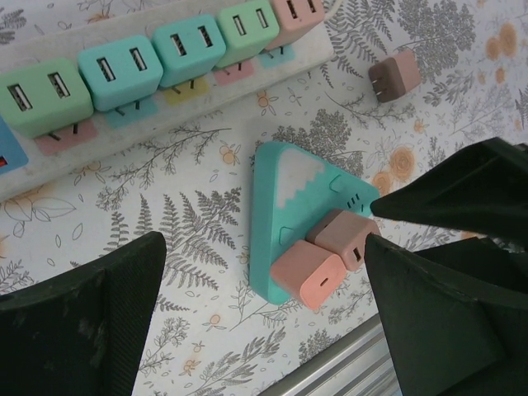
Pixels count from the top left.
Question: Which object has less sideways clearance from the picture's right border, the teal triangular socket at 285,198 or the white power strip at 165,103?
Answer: the teal triangular socket

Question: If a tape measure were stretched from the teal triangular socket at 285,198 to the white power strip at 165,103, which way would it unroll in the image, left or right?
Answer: left

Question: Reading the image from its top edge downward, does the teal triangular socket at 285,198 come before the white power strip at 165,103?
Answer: no

